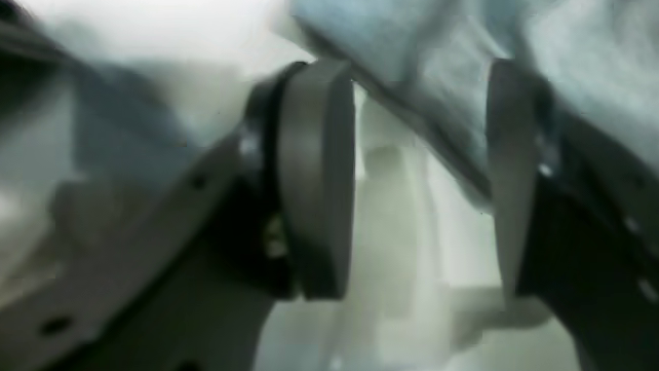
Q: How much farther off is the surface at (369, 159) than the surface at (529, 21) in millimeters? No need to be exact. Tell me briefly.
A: The surface at (369, 159) is 26 millimetres farther back.
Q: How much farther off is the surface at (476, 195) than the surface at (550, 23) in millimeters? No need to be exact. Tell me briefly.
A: The surface at (476, 195) is 24 millimetres farther back.
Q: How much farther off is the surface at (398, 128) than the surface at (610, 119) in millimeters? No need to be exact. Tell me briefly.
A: The surface at (398, 128) is 22 millimetres farther back.
